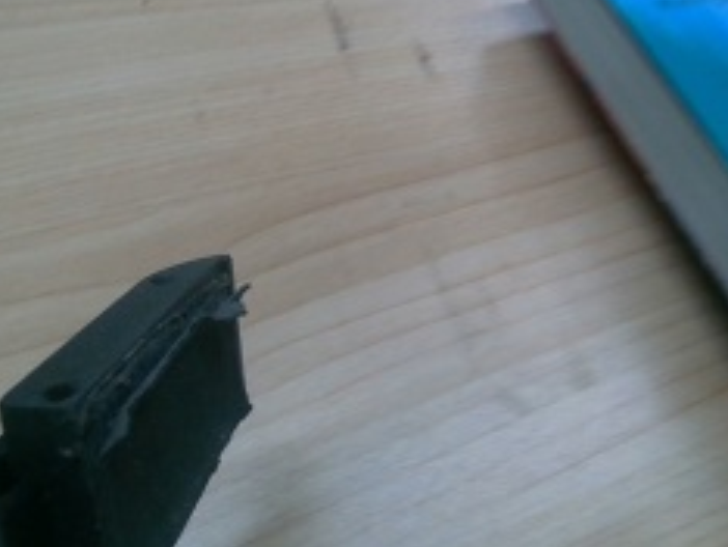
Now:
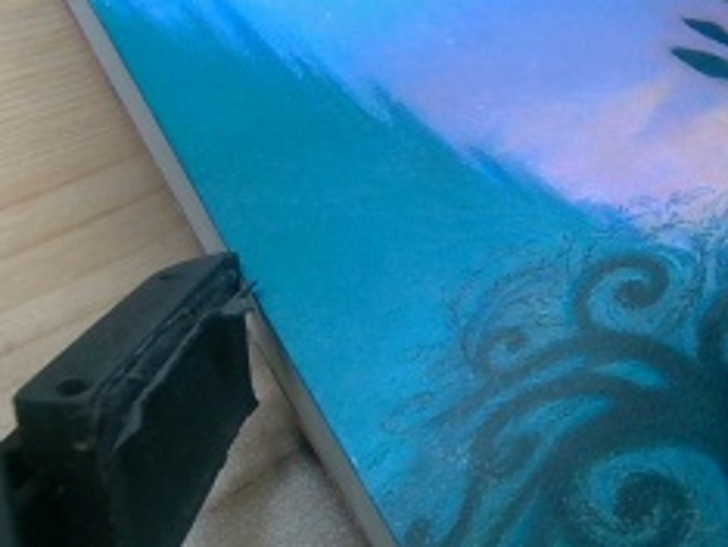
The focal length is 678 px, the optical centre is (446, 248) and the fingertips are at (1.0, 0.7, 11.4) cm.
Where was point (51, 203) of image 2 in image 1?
[521, 163]
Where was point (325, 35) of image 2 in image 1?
out of view
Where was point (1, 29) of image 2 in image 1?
[465, 27]
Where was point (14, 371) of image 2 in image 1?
[512, 282]
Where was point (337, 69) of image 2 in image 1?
out of view
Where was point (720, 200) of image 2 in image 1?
out of view
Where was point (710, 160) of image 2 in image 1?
out of view
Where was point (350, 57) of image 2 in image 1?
out of view
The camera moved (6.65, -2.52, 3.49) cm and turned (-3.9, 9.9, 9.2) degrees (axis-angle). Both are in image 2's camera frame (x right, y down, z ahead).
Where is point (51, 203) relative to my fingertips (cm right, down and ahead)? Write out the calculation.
Match in image 1: (521, 163)
Lens distortion: small
Corrected for the turn = (521, 163) rotated by (3.9, -9.9, -9.2) degrees = (386, 114)
Disparity in x = 386 - 51 = 335 px
Pixels from centre = 386 - 446 = -60 px
Depth = (focal length × move right - pixels from centre × move ahead) / disparity = (678 × 6.65 - (-60) × 3.49) / 335 = (4508.7 - (-209.4)) / 335 = 4718.1 / 335 = 14.1 cm
Right of the camera = (x - centre x) × depth / focal length = (51 - 446) × 14.1 / 678 = -8.2 cm
Down from the camera = (y - centre y) × depth / focal length = (203 - 248) × 14.1 / 678 = -0.9 cm
From the fingertips = (right, down, depth) - fingertips = (-8.2, -0.9, 14.1) - (1.0, 0.7, 11.4) = (-9.2, -1.6, 2.7) cm
Is that point where the fingertips would close? no
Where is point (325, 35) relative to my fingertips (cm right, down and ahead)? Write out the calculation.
Match in image 1: out of view, so can't triangulate
Depth ≈ 11.8 cm
Right of the camera = (x - centre x) × depth / focal length = (325 - 446) × 11.8 / 678 = -2.1 cm
Down from the camera = (y - centre y) × depth / focal length = (35 - 248) × 11.8 / 678 = -3.7 cm
From the fingertips = (right, down, depth) - fingertips = (-2.1, -3.7, 11.8) - (1.0, 0.7, 11.4) = (-3.1, -4.4, 0.4) cm
Is that point where the fingertips would close? no
